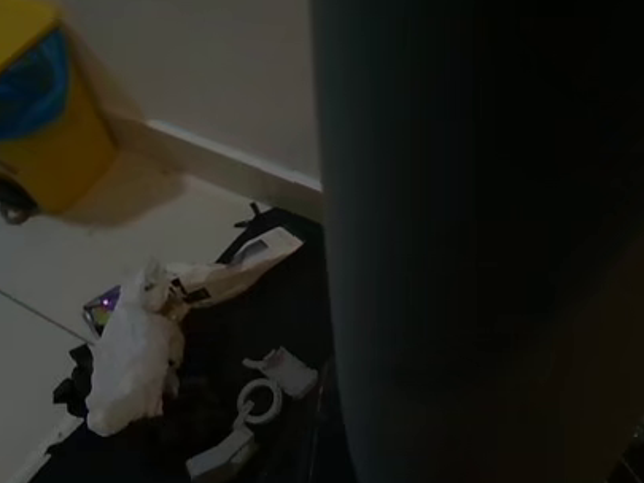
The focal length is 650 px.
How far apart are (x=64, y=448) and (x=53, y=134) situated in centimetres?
38.7

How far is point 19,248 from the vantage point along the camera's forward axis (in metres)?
0.86

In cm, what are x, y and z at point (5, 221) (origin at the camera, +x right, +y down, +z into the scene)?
(-41.6, -2.4, 89.8)

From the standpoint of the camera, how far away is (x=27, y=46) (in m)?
0.78

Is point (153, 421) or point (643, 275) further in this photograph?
point (153, 421)

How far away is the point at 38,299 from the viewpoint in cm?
80.7

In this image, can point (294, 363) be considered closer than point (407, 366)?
No

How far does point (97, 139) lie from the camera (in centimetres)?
88.7

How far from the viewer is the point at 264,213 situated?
2.661 ft

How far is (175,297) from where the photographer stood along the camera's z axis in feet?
2.28

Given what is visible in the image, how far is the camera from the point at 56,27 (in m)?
0.81

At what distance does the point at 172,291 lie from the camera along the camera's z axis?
0.69 m

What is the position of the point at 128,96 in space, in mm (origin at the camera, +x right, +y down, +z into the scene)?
(-241, -181, 849)

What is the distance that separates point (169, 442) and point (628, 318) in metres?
0.63

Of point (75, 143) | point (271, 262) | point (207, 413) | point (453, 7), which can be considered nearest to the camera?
point (453, 7)

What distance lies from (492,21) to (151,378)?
2.013 ft

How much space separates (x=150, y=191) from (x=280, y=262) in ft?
0.78

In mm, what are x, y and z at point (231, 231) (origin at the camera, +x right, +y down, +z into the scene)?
(-110, -11, 806)

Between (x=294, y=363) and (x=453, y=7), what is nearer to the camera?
(x=453, y=7)

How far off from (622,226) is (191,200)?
83.1 cm

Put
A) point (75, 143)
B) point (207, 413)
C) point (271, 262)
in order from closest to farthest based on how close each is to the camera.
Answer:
point (207, 413)
point (271, 262)
point (75, 143)

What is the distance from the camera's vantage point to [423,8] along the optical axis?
43 millimetres
